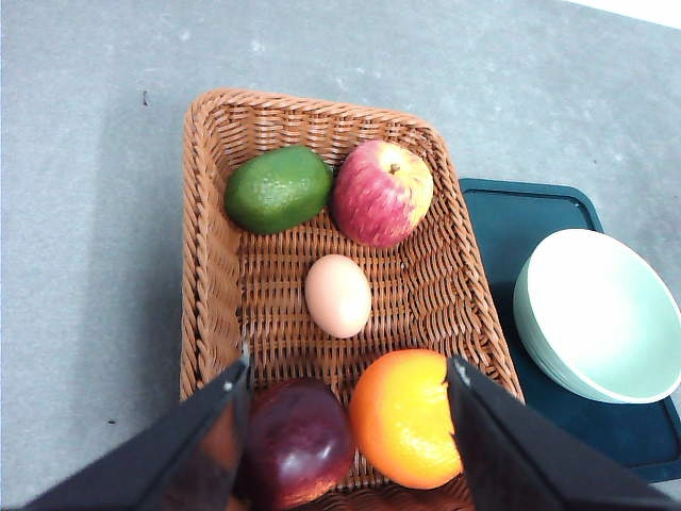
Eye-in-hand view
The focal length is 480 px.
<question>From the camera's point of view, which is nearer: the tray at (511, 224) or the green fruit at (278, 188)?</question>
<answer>The green fruit.</answer>
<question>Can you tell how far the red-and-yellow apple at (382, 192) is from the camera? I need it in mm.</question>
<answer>Around 324 millimetres.</answer>
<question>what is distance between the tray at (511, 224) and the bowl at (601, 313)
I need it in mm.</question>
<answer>Around 109 millimetres.</answer>
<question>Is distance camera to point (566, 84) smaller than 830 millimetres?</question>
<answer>Yes.</answer>
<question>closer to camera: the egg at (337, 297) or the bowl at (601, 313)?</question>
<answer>The egg.</answer>
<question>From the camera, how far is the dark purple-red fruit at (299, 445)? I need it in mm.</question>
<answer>Around 240 millimetres.</answer>
